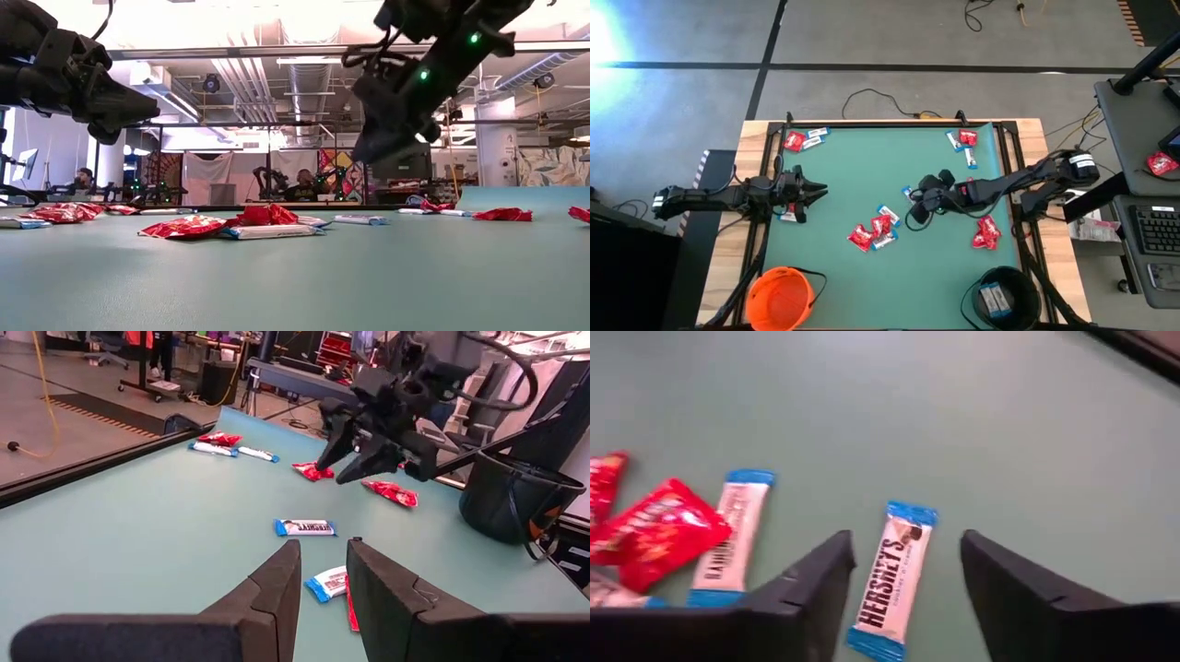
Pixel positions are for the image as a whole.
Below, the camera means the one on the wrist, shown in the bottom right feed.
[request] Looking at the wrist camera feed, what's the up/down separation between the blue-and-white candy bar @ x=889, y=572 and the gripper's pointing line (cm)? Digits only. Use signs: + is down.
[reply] +5.2
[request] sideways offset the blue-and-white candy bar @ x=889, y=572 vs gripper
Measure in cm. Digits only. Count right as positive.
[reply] -0.7
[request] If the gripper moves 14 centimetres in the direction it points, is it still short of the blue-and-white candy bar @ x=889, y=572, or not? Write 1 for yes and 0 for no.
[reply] 0
